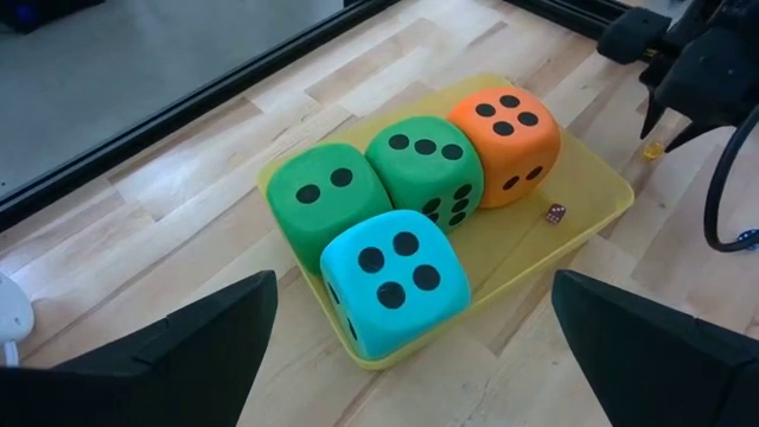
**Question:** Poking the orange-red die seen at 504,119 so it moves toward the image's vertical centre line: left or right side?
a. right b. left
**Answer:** a

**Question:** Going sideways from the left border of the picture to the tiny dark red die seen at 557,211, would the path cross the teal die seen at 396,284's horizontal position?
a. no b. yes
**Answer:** b

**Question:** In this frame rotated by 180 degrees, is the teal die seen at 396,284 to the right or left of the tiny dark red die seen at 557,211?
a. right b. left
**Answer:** a

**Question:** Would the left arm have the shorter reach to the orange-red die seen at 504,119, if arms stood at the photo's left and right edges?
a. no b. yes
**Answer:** a

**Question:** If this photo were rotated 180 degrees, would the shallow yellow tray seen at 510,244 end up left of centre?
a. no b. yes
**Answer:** b

